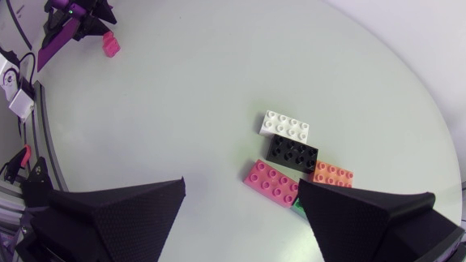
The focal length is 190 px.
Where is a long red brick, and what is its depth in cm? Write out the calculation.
Pixel: (271, 182)
Edge pixels: (249, 170), (295, 198)
Span in pixels = √((295 − 249)² + (198 − 170)²) = 54 px
Actual span ≈ 6.4 cm
Depth = focal length × actual span / span in pixels = 190 × 6.4 / 54 = 22.5 cm
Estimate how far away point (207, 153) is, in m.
0.234
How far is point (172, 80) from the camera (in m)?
0.276
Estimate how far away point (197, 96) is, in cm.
26.7
